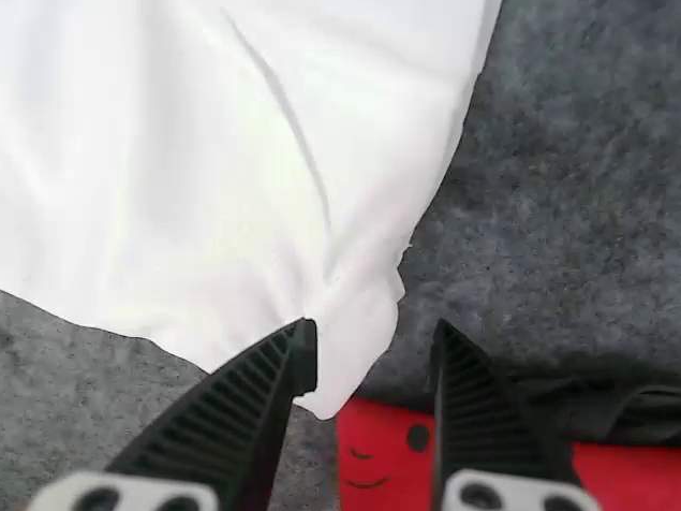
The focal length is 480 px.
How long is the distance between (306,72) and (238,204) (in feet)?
0.161

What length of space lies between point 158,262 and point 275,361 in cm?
8.5

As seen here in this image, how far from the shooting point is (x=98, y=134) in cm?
15.8

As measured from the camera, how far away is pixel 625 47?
0.446 feet

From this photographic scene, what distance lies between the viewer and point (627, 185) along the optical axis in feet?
0.503

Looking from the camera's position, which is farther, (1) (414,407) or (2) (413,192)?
(1) (414,407)

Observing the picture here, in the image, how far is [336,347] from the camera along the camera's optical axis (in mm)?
180

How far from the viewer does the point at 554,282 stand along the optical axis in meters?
0.171

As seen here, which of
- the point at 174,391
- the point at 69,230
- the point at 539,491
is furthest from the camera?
the point at 174,391

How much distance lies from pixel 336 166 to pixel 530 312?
0.091m

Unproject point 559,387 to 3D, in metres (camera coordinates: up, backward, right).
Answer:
(-0.049, -0.179, 0.082)

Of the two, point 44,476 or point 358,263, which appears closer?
point 358,263

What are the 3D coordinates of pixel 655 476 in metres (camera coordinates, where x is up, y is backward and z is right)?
(-0.073, -0.157, 0.104)

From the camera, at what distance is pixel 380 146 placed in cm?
14.5

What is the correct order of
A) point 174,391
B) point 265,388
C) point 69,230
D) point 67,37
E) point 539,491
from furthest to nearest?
point 174,391 > point 69,230 > point 67,37 > point 265,388 > point 539,491

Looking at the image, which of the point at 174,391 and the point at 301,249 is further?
the point at 174,391

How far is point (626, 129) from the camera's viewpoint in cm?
14.6

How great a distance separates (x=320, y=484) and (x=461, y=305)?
11.5cm

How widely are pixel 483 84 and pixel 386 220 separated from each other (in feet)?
0.162

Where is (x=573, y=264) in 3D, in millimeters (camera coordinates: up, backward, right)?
(-3, -167, 81)

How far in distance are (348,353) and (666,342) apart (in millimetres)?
119

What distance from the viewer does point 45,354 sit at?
20.2cm

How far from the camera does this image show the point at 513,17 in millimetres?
135
